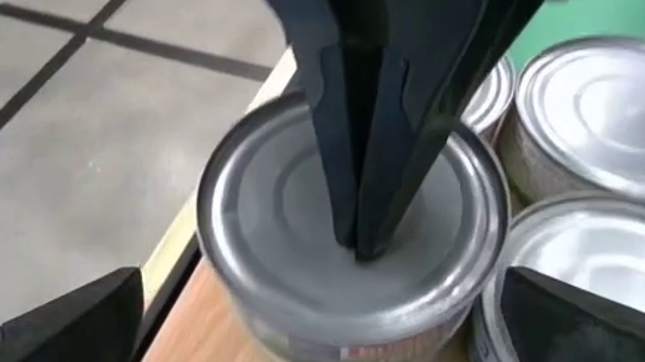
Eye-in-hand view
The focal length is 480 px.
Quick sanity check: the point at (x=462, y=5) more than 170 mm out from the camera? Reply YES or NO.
NO
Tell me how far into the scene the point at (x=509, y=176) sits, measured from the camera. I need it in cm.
approximately 20.8 cm
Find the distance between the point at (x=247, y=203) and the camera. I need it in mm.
approximately 133 mm
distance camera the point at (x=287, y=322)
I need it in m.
approximately 0.114 m
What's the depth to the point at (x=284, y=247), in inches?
approximately 5.0 in
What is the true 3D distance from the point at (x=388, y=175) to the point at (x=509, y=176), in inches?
approximately 4.2 in
